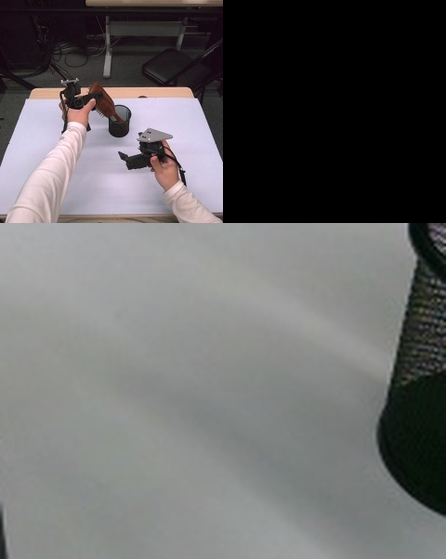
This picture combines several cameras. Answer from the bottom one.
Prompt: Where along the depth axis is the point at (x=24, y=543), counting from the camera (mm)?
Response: Maybe 233 mm.

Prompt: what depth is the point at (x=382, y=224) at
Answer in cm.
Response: Maybe 39.3 cm.

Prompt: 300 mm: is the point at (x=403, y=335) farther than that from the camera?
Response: no

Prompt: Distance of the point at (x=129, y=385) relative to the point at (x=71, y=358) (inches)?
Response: That's roughly 1.4 in.

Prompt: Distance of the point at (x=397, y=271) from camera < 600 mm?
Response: yes

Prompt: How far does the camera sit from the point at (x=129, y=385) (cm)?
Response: Around 29.4 cm.

